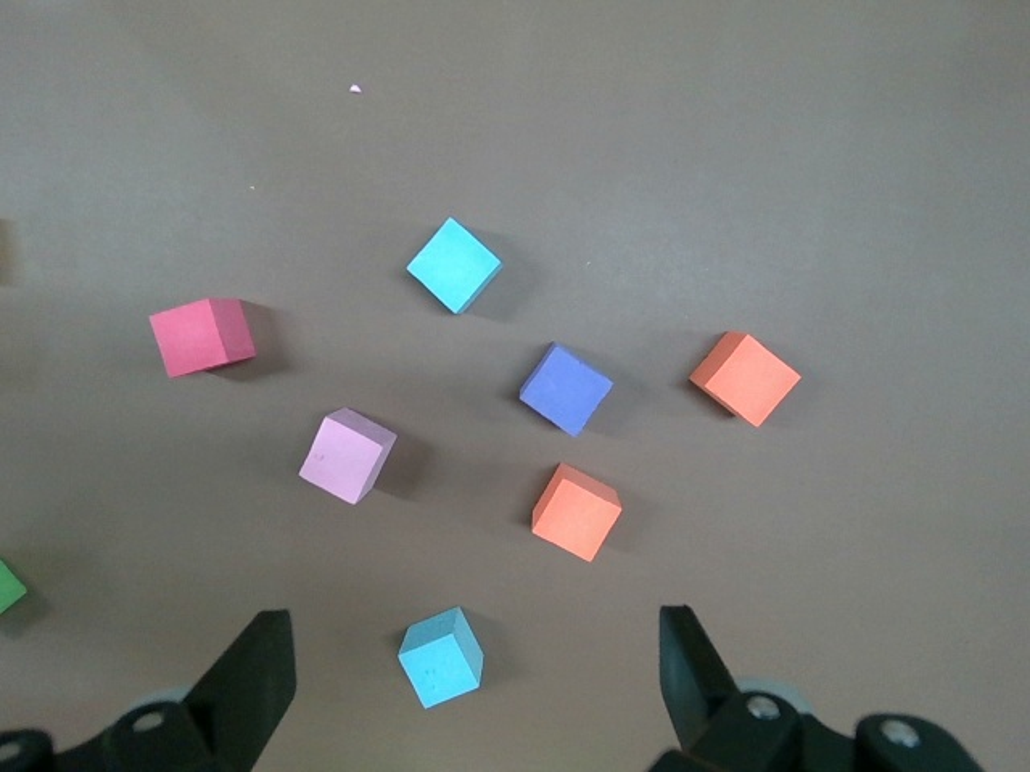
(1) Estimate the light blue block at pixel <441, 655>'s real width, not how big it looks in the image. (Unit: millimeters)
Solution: 74 millimeters.
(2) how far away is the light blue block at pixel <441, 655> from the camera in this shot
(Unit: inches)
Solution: 23.3 inches.
